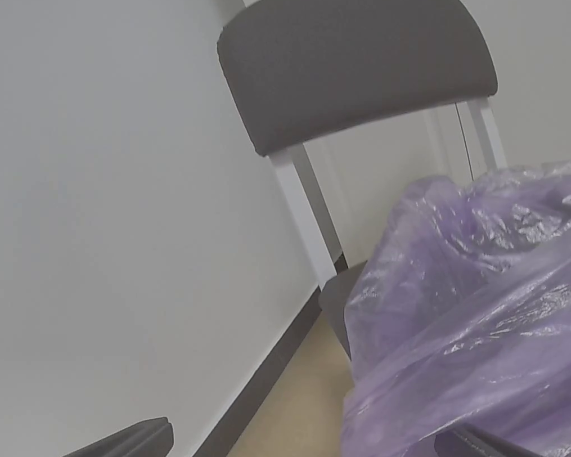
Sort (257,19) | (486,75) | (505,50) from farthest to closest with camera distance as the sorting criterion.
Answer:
1. (505,50)
2. (486,75)
3. (257,19)

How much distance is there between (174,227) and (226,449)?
22.80 inches

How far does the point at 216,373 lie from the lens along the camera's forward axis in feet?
2.185

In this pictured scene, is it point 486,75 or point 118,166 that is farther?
point 118,166

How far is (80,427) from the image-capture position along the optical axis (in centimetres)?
38.8

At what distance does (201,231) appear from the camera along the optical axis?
0.739 meters

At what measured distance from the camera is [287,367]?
0.864 metres

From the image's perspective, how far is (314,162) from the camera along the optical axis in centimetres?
80.8

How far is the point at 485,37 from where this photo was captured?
0.485 metres

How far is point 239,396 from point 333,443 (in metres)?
0.285

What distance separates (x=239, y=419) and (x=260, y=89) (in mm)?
751

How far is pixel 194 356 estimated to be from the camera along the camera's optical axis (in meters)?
0.632

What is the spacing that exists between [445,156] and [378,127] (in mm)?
174

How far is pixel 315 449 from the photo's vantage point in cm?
53.8

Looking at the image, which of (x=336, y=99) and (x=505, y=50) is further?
(x=505, y=50)

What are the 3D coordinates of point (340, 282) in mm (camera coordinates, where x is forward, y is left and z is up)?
(344, -66, -64)

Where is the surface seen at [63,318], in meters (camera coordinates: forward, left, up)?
(0.434, 0.403, -0.145)

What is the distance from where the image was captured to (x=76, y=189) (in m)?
0.511

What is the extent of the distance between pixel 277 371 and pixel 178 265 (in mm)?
452

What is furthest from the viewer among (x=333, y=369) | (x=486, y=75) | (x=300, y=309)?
(x=300, y=309)

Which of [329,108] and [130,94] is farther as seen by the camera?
[130,94]

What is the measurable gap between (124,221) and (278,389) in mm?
623

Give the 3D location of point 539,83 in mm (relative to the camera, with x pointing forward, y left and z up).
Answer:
(460, -517, 331)
